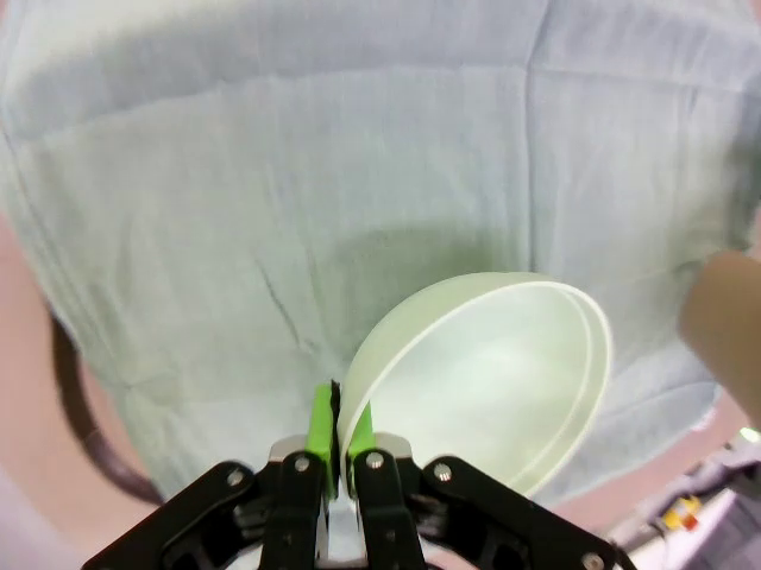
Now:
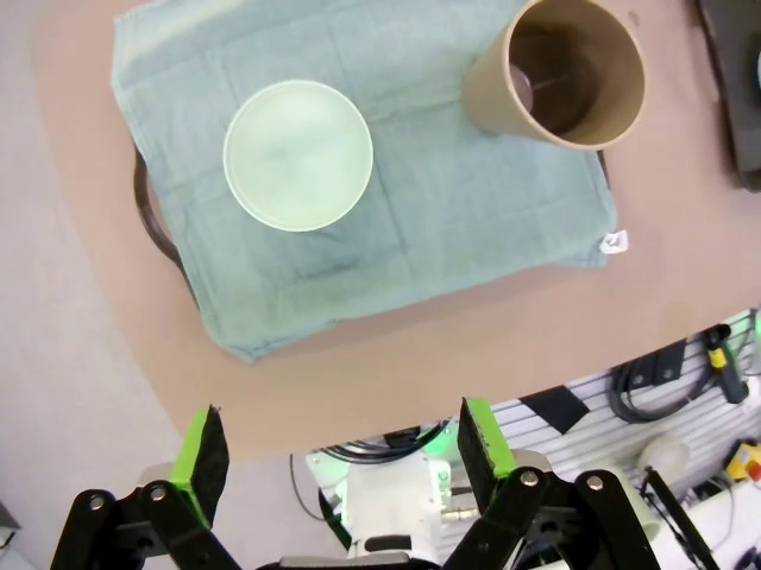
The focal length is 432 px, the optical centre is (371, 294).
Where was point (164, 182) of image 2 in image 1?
[118, 370]
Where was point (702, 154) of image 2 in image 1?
out of view
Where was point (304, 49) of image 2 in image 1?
[480, 141]
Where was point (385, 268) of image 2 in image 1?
hidden
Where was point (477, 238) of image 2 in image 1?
[600, 438]
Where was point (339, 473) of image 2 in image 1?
out of view
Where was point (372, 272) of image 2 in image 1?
hidden
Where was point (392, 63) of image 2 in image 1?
[602, 206]
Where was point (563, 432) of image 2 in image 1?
hidden
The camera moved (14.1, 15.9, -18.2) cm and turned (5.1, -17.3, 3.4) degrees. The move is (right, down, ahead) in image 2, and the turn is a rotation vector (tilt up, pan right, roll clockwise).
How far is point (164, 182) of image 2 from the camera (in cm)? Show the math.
In image 1: (118, 370)
Lens distortion: too large to triangulate
Depth by eye ≈ 36.6 cm
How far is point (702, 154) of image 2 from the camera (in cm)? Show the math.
In image 1: out of view, so can't triangulate
Depth by eye ≈ 34.2 cm
